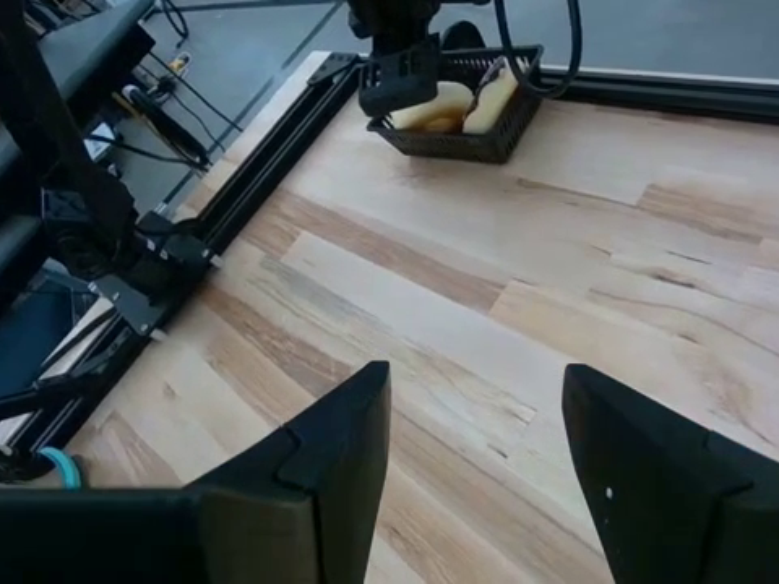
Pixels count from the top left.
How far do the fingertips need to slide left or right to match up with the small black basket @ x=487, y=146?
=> right: 1.7 inches
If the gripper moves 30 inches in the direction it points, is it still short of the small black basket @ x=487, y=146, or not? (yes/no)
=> no
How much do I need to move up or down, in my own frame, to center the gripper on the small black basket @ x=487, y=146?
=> up: 0.5 inches
